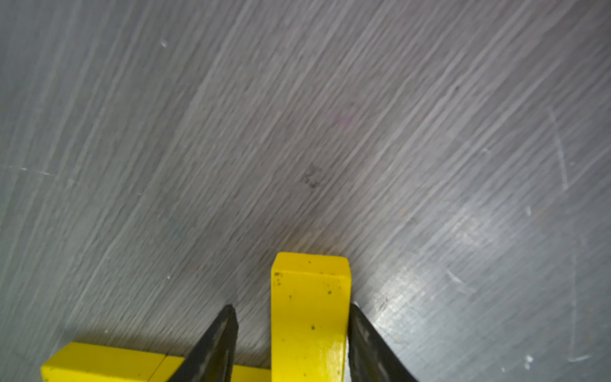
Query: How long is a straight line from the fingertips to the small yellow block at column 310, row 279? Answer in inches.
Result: 1.1 in.
